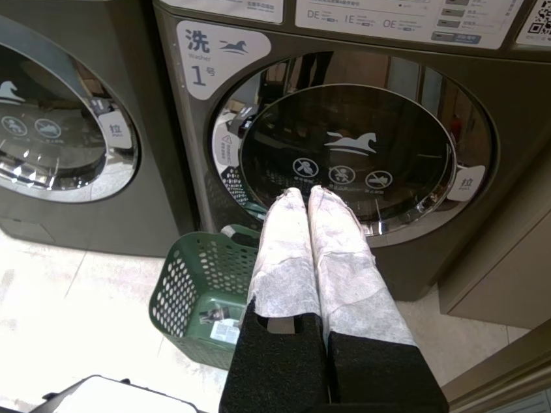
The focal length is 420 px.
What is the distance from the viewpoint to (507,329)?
3.974ft

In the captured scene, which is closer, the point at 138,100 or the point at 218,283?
the point at 138,100

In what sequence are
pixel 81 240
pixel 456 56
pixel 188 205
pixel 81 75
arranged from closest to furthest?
pixel 456 56
pixel 81 75
pixel 188 205
pixel 81 240

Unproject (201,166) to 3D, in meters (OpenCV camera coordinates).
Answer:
(-0.157, -0.085, 0.903)

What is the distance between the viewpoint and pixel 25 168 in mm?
999

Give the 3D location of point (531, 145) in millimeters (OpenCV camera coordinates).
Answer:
(426, -101, 710)

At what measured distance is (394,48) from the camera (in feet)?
1.929

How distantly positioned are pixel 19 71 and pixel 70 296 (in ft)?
2.308

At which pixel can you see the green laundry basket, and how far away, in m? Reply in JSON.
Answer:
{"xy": [192, 289], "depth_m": 1.148}

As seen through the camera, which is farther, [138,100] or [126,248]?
[126,248]

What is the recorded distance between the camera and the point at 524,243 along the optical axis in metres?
0.888

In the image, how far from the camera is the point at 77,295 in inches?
48.78

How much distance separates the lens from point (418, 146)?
2.471 feet

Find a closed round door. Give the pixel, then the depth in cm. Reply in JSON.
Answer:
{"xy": [348, 151], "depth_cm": 78.8}

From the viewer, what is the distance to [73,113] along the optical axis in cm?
84.3

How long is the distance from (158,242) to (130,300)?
0.193m

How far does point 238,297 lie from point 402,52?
83.4 cm

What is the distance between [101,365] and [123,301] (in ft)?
0.607

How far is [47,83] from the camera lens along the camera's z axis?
0.785 meters
